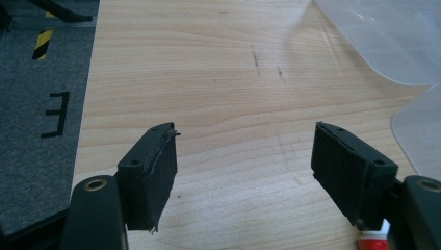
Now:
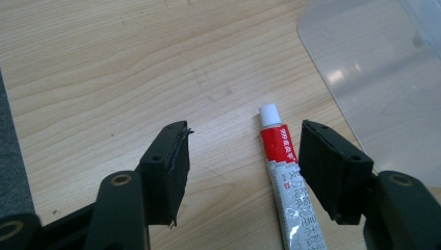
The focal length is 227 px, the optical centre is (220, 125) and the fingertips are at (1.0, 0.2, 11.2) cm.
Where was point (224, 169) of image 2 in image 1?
out of view
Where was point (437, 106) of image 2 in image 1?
out of view
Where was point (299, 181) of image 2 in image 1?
out of view
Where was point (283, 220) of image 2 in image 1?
out of view
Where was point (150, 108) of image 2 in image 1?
[228, 175]
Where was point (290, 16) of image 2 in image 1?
[383, 112]
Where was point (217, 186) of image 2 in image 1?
out of view
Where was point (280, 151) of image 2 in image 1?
out of view
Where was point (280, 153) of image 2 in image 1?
out of view
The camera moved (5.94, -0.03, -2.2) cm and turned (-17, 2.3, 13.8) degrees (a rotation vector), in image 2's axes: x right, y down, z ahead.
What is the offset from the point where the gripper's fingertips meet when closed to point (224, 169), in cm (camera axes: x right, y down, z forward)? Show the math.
Match in image 1: out of view, so can't triangulate
Depth: about 17.6 cm
Right of the camera = (x - centre x) * depth / focal length = (224 - 220) * 17.6 / 227 = 0.3 cm
Down from the camera = (y - centre y) * depth / focal length = (169 - 125) * 17.6 / 227 = 3.4 cm
From the fingertips = (right, down, depth) - fingertips = (0.3, 3.4, 17.6) - (1.0, 0.2, 11.2) = (-0.7, 3.2, 6.4) cm
Would closing now pinch that exact spot? no
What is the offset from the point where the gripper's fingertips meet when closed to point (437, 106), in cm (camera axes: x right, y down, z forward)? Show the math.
Match in image 1: out of view, so can't triangulate
Depth: about 19.7 cm
Right of the camera: about 19.0 cm
Down from the camera: about -1.6 cm
From the fingertips = (right, down, depth) - fingertips = (19.0, -1.6, 19.7) - (1.0, 0.2, 11.2) = (18.0, -1.8, 8.5) cm
Would closing now pinch that exact spot? no
